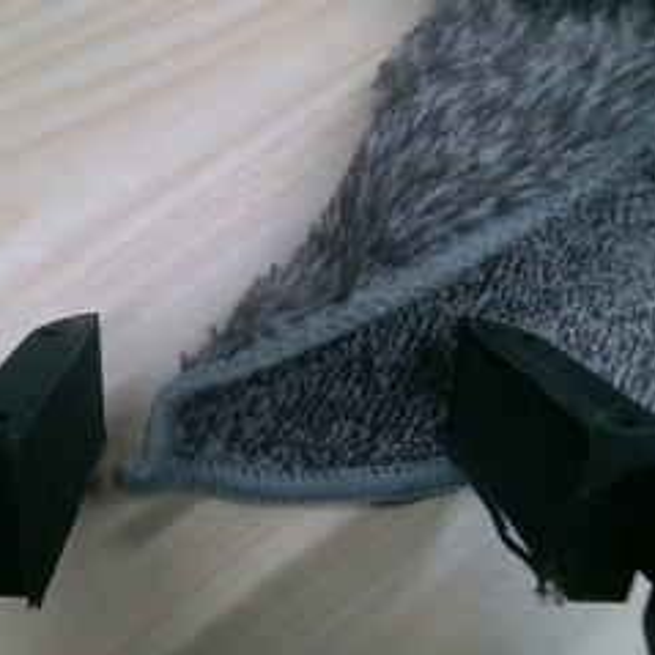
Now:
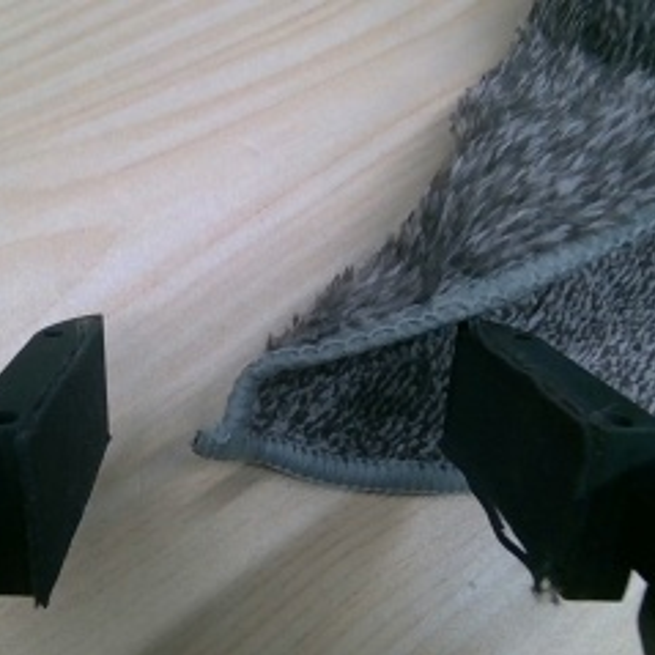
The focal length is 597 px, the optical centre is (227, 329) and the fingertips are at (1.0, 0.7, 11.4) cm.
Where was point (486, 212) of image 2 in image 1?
[403, 192]
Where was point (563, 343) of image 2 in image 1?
[515, 321]
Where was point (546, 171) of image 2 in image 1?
[468, 139]
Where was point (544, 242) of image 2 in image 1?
[469, 220]
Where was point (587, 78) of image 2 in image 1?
[516, 28]
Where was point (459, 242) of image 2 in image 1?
[376, 229]
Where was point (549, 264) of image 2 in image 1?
[477, 243]
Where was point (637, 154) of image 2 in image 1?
[567, 111]
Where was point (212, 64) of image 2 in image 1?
[136, 27]
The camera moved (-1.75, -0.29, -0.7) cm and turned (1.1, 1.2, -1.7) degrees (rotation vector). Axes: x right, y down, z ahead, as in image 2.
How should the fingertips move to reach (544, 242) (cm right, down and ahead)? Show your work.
Same point in image 1: (469, 220)
Lens distortion: small
With the camera's turn undone = (469, 220) rotated by (-1.1, -1.2, 1.7) degrees = (457, 240)
Shift in x = 457 - 544 = -87 px
Pixels from centre = 457 - 227 = 230 px
Depth = (focal length · move right - pixels from centre · move ahead) / shift = (597 · (-1.75) - 230 · (-0.7)) / (-87) = (-1044.75 - (-161)) / (-87) = -883.75 / (-87) = 10.2 cm
Right of the camera = (x - centre x) · depth / focal length = (544 - 227) · 10.2 / 597 = 5.4 cm
Down from the camera = (y - centre y) · depth / focal length = (242 - 329) · 10.2 / 597 = -1.5 cm
Offset = (right, down, depth) - fingertips = (5.4, -1.5, 10.2) - (1.0, 0.7, 11.4) = (4.4, -2.2, -1.2) cm
Would closing now pinch that exact spot? no
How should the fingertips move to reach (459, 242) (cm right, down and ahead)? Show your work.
Same point in image 1: (376, 229)
Lens distortion: small
With the camera's turn undone = (376, 229) rotated by (-1.1, -1.2, 1.7) degrees = (365, 245)
Shift in x = 365 - 459 = -94 px
Pixels from centre = 365 - 227 = 138 px
Depth = (focal length · move right - pixels from centre · move ahead) / shift = (597 · (-1.75) - 138 · (-0.7)) / (-94) = (-1044.75 - (-96.6)) / (-94) = -948.15 / (-94) = 10.1 cm
Right of the camera = (x - centre x) · depth / focal length = (459 - 227) · 10.1 / 597 = 3.9 cm
Down from the camera = (y - centre y) · depth / focal length = (242 - 329) · 10.1 / 597 = -1.5 cm
Offset = (right, down, depth) - fingertips = (3.9, -1.5, 10.1) - (1.0, 0.7, 11.4) = (2.9, -2.2, -1.3) cm
Would closing now pinch that exact spot? no
